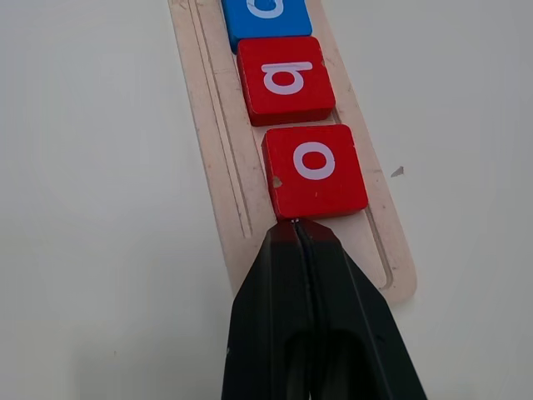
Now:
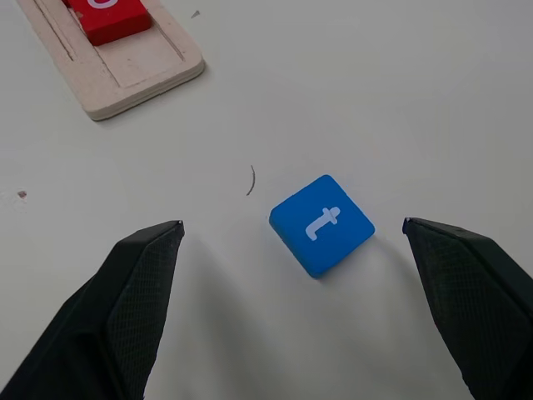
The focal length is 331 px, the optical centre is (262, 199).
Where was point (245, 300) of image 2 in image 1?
out of view
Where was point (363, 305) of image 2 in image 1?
out of view
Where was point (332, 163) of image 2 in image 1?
out of view
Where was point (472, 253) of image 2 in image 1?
on the gripper
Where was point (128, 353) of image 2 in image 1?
on the gripper
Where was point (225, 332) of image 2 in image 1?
out of view
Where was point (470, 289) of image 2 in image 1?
on the gripper
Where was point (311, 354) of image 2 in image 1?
out of view
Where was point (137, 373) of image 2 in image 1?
on the gripper
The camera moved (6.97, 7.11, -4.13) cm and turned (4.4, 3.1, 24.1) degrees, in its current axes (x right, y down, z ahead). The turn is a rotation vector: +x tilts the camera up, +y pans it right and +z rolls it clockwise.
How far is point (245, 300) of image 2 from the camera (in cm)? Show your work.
In image 1: out of view, so can't triangulate
Depth ≈ 12.2 cm
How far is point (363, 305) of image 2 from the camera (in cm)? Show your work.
In image 1: out of view, so can't triangulate
Depth ≈ 12.5 cm
